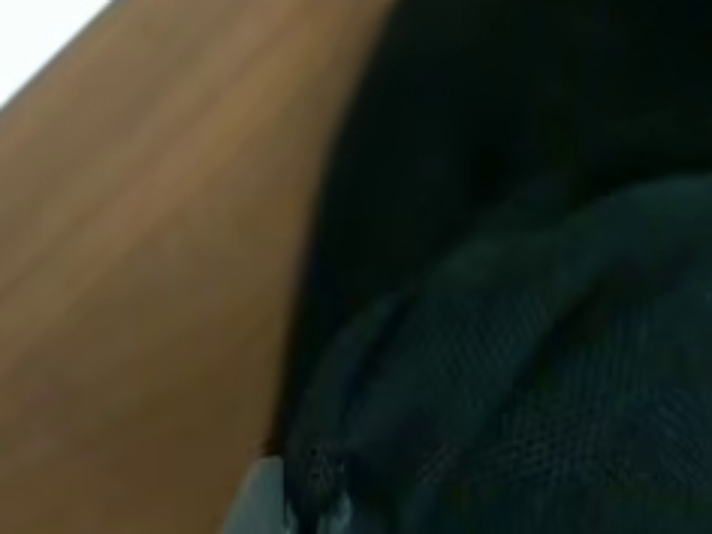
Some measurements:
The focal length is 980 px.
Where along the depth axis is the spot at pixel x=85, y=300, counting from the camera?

55.3 cm.

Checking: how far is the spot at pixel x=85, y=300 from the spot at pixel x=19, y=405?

6.9 cm.

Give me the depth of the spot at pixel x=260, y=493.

8.6 cm.

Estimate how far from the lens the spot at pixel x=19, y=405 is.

55.1 cm.

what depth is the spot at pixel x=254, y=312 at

51.4 cm.

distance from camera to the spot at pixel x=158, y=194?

55.3 cm.

